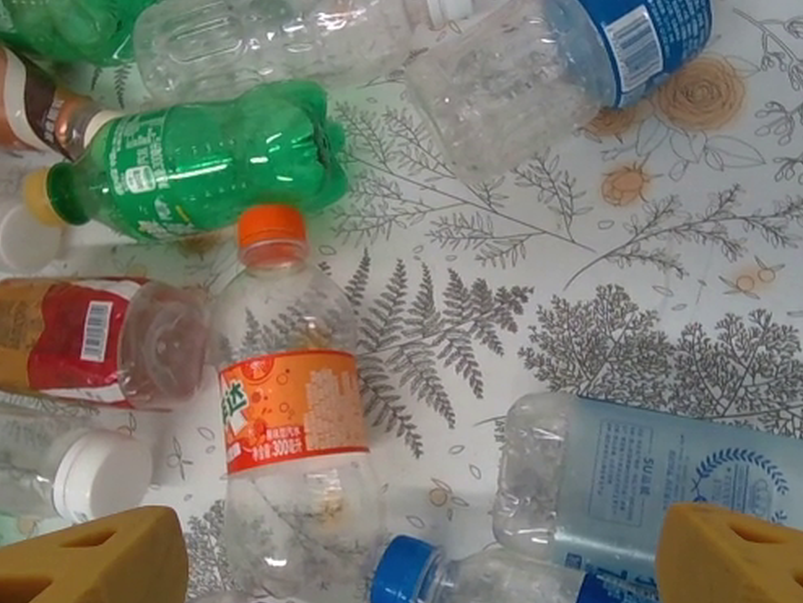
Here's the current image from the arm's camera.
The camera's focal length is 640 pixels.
Operator: Quick one: tapping the green bottle at (176, 171) to move it nearer the blue-labelled bottle at (623, 13). right or left side, as seen in the image?
Robot: left
Operator: If the green bottle at (176, 171) started tipping sideways toward the blue-labelled bottle at (623, 13), which side of the green bottle at (176, 171), left or right as the camera sees it, would need a brace?
Robot: right
